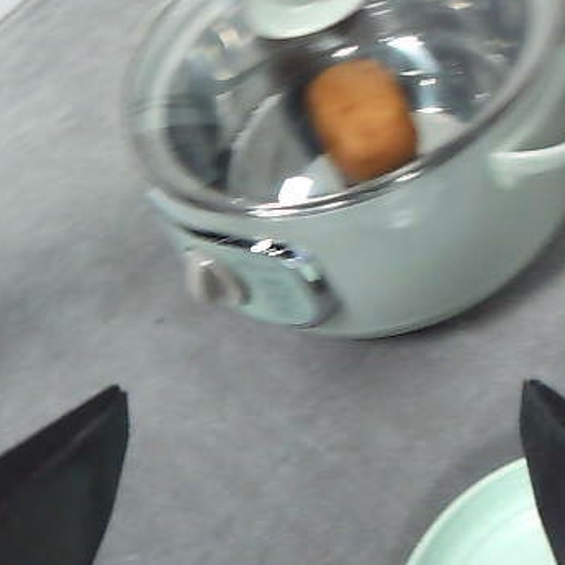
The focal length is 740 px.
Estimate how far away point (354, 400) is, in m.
0.411
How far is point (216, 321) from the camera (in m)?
0.476
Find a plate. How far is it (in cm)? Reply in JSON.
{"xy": [485, 560], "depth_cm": 33.2}
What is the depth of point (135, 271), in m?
0.527
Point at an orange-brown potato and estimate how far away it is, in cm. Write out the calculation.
Location: (361, 120)
Edge pixels: (319, 137), (404, 100)
Size in pixels = √((404 - 319)² + (137 - 100)²) = 93 px
Actual size ≈ 5.3 cm
Depth = focal length × actual size / size in pixels = 740 × 5.3 / 93 = 42.2 cm
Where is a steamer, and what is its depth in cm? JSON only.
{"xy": [439, 249], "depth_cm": 34.7}
